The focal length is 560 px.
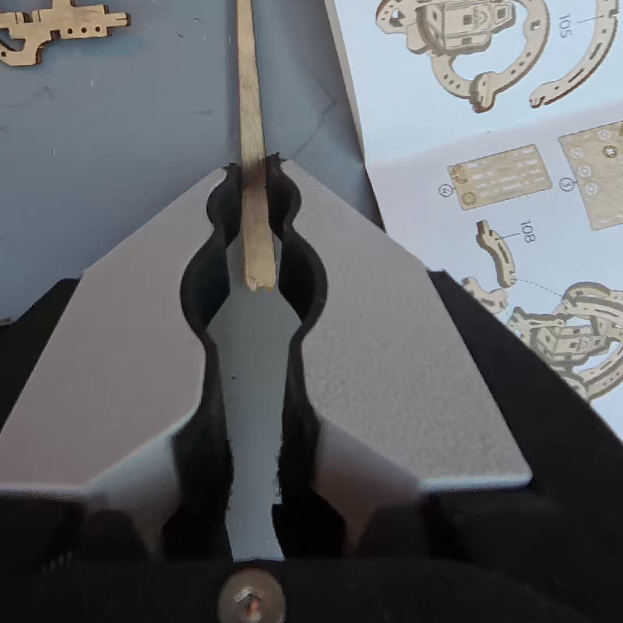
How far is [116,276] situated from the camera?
9.3 centimetres

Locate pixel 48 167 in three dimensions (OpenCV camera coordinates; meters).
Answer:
(-0.076, -0.042, 0.148)

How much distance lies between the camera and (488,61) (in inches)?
5.38

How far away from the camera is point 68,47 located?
0.462ft

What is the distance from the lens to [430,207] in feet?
0.493

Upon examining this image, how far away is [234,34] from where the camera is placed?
0.468 feet

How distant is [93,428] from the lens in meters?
0.072

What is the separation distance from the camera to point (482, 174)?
150 mm

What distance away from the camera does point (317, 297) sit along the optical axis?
3.65 inches

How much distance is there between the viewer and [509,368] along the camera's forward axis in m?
0.084
